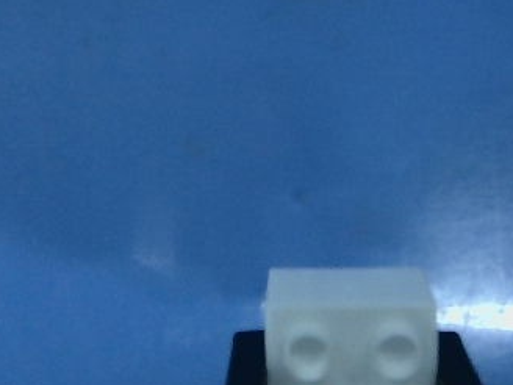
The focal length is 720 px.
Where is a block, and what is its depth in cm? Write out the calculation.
Pixel: (349, 332)
Opposite edges: (268, 365), (435, 365)
Size in the image = 435 - 268 = 167 px
Real size ~ 3.2 cm
Depth = focal length * real size / size in the image = 720 * 3.2 / 167 = 13.8 cm
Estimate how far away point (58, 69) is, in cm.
17.8
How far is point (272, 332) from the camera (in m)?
0.138
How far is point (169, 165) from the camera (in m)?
0.181
